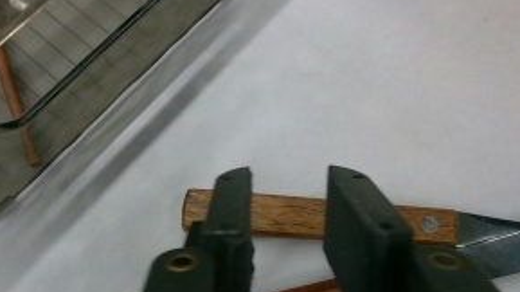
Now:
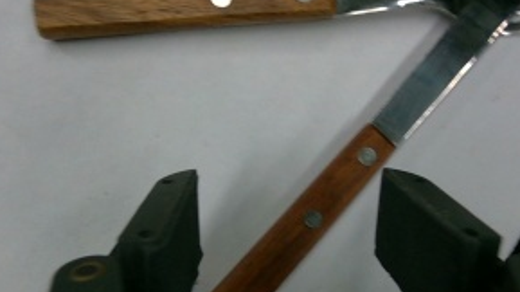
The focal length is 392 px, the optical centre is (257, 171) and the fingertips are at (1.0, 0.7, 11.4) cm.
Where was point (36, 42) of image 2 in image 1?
[176, 232]
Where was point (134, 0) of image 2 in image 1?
[273, 212]
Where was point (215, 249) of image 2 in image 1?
out of view
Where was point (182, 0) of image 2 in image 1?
[317, 218]
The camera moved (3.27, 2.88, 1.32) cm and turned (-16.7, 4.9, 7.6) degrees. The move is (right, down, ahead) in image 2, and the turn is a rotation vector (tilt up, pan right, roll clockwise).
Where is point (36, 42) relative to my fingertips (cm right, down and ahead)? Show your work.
Match in image 1: (176, 232)
Lens distortion: small
Without the rotation = (176, 232) rotated by (16.7, -4.9, -7.6) degrees = (142, 130)
Parallax in x = 142 - 36 = 106 px
Pixels from centre = 142 - 257 = -115 px
Depth = (focal length * move right - pixels from centre * move ahead) / parallax = (392 * 3.27 - (-115) * 1.32) / 106 = (1281.84 - (-151.8)) / 106 = 1433.64 / 106 = 13.5 cm
Right of the camera = (x - centre x) * depth / focal length = (36 - 257) * 13.5 / 392 = -7.6 cm
Down from the camera = (y - centre y) * depth / focal length = (42 - 171) * 13.5 / 392 = -4.4 cm
Offset = (right, down, depth) - fingertips = (-7.6, -4.4, 13.5) - (1.0, 0.7, 11.4) = (-8.6, -5.1, 2.1) cm
Between the fingers? no
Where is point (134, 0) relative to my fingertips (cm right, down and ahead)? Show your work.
Match in image 1: (273, 212)
Lens distortion: small
Without the rotation = (273, 212) rotated by (16.7, -4.9, -7.6) degrees = (237, 97)
Parallax in x = 237 - 134 = 103 px
Pixels from centre = 237 - 257 = -20 px
Depth = (focal length * move right - pixels from centre * move ahead) / parallax = (392 * 3.27 - (-20) * 1.32) / 103 = (1281.84 - (-26.4)) / 103 = 1308.24 / 103 = 12.7 cm
Right of the camera = (x - centre x) * depth / focal length = (134 - 257) * 12.7 / 392 = -4.0 cm
Down from the camera = (y - centre y) * depth / focal length = (0 - 171) * 12.7 / 392 = -5.5 cm
Offset = (right, down, depth) - fingertips = (-4.0, -5.5, 12.7) - (1.0, 0.7, 11.4) = (-5.0, -6.2, 1.3) cm
Between the fingers? no
